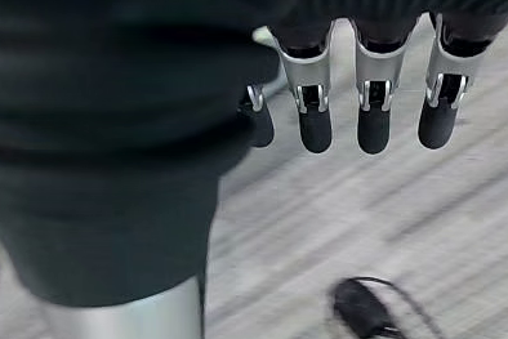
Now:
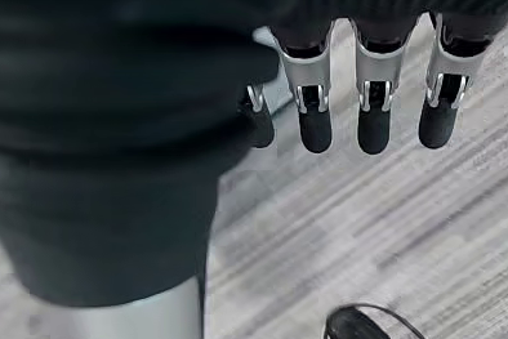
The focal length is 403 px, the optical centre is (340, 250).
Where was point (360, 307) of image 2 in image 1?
[363, 280]
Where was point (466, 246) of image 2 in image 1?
[473, 227]
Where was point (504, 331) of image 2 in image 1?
[503, 311]
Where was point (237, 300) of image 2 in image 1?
[242, 267]
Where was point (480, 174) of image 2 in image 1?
[493, 155]
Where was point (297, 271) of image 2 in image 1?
[304, 240]
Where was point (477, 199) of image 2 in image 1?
[489, 180]
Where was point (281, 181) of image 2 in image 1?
[292, 147]
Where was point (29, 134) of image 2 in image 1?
on the gripper
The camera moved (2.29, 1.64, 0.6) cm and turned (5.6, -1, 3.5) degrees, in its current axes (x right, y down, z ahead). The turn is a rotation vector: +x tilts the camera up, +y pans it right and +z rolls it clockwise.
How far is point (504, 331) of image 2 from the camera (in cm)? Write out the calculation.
In image 1: (503, 311)
Lens distortion: small
With the camera's turn undone = (503, 311) rotated by (-5.6, 1, -3.5) degrees = (519, 342)
Disparity in x = 519 - 504 = 15 px
Pixels from centre = 519 - 340 = 179 px
Depth = (focal length × move right - pixels from centre × move ahead) / disparity = (403 × 2.29 - 179 × 0.6) / 15 = (922.87 - 107.4) / 15 = 815.47 / 15 = 54.4 cm
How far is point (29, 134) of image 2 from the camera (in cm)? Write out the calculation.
In image 1: it moves with the camera, so can't triangulate
Estimated depth ≈ 4.5 cm
